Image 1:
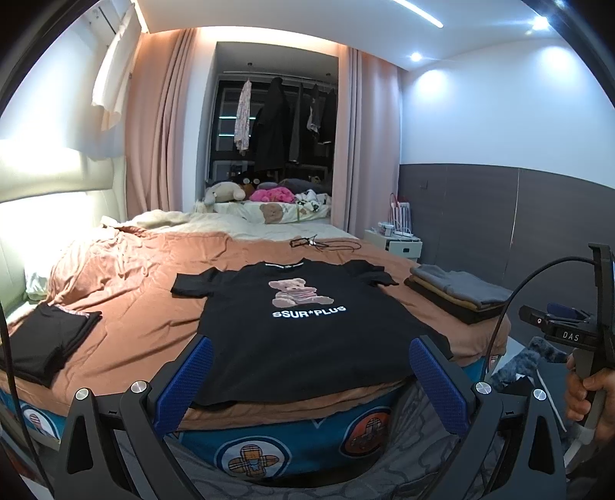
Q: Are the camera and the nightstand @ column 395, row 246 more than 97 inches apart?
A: nope
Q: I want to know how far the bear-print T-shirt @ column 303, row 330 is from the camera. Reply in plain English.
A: The bear-print T-shirt @ column 303, row 330 lies at roughly 20.0 inches from the camera.
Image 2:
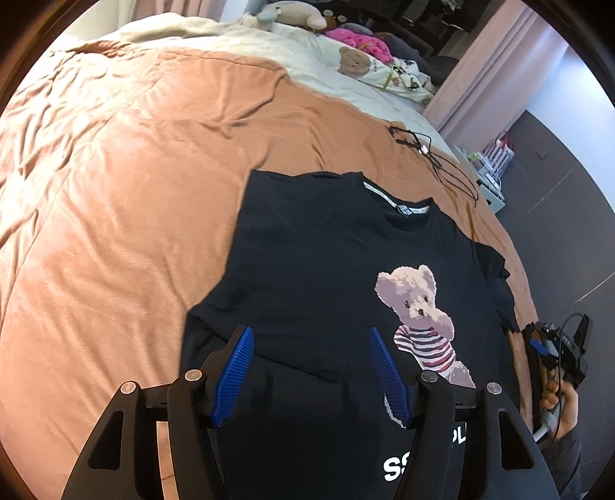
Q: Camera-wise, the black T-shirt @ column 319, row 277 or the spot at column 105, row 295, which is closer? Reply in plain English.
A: Of the black T-shirt @ column 319, row 277 and the spot at column 105, row 295, the one in front from the camera's view is the spot at column 105, row 295.
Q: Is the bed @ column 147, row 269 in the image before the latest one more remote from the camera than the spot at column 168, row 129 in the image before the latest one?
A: nope
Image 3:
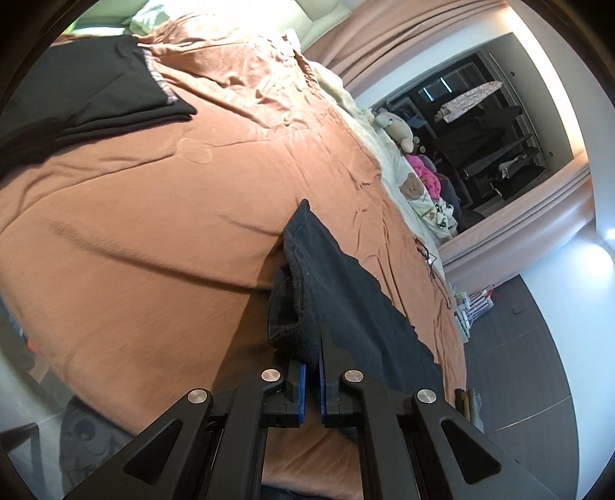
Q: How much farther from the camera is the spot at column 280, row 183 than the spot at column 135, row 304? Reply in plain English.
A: The spot at column 280, row 183 is more remote from the camera than the spot at column 135, row 304 by 9.7 inches.
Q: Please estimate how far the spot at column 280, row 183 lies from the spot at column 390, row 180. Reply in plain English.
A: The spot at column 390, row 180 lies at a distance from the spot at column 280, row 183 of about 32.9 inches.
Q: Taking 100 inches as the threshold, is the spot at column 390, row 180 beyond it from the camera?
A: nope
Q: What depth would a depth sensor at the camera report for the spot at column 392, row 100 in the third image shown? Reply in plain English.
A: Relative to the camera, the spot at column 392, row 100 in the third image shown sits at a depth of 71.1 inches.
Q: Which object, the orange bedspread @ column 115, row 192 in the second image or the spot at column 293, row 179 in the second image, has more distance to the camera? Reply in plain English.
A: Out of the orange bedspread @ column 115, row 192 in the second image and the spot at column 293, row 179 in the second image, the one further from the camera is the spot at column 293, row 179 in the second image.
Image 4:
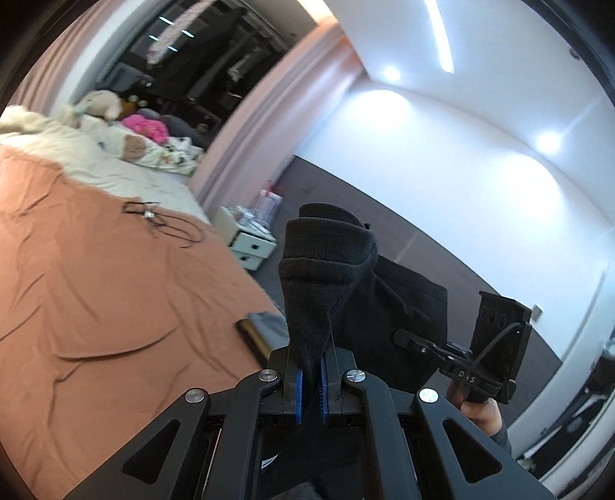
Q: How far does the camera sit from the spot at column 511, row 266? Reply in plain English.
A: The range from the camera to the spot at column 511, row 266 is 41.4 inches.
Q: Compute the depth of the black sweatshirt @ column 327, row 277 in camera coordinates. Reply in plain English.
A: The camera sees the black sweatshirt @ column 327, row 277 at a depth of 3.8 inches.
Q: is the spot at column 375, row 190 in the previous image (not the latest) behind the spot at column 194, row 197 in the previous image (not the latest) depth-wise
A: yep
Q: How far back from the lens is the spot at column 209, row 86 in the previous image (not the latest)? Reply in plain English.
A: The z-distance from the camera to the spot at column 209, row 86 in the previous image (not the latest) is 13.7 inches.
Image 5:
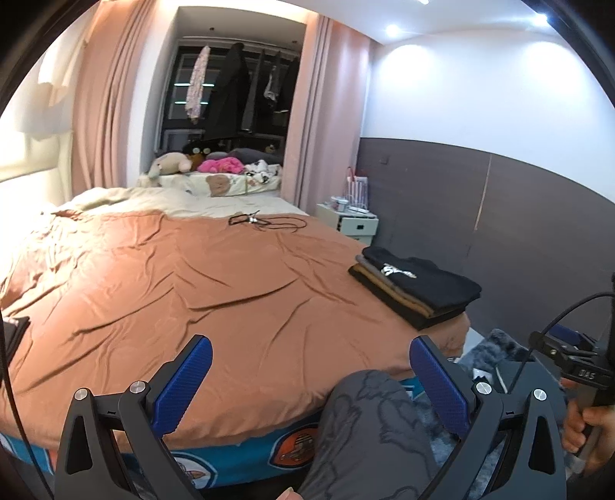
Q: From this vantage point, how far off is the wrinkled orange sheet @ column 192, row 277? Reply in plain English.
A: The camera depth at the wrinkled orange sheet @ column 192, row 277 is 24.4 inches.
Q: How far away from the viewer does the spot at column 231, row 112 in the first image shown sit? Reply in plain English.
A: The camera depth at the spot at column 231, row 112 in the first image shown is 87.9 inches.
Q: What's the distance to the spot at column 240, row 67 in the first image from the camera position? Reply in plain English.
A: Looking through the camera, the spot at column 240, row 67 in the first image is about 69.2 inches away.
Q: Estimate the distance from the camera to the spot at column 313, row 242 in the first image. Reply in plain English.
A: The photo places the spot at column 313, row 242 in the first image at a depth of 48.6 inches.
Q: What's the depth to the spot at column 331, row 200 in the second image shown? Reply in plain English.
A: From the lens, the spot at column 331, row 200 in the second image shown is about 12.4 inches away.
